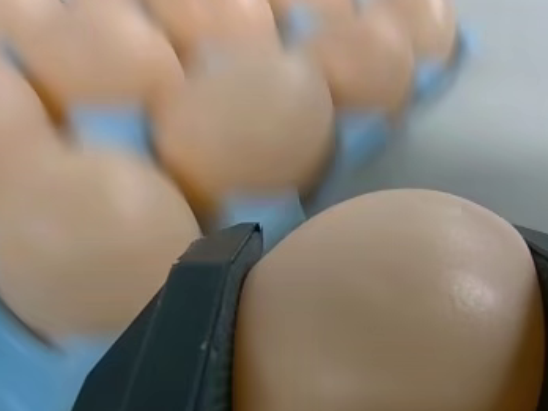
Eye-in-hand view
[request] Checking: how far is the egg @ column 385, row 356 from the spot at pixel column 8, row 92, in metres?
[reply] 0.115 metres
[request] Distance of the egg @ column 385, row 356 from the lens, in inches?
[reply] 2.8 inches
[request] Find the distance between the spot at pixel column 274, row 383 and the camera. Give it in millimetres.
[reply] 74 millimetres
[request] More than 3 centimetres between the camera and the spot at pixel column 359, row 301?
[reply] yes
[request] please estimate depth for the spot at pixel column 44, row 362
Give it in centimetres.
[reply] 12.0 centimetres
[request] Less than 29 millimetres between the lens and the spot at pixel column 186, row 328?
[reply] no
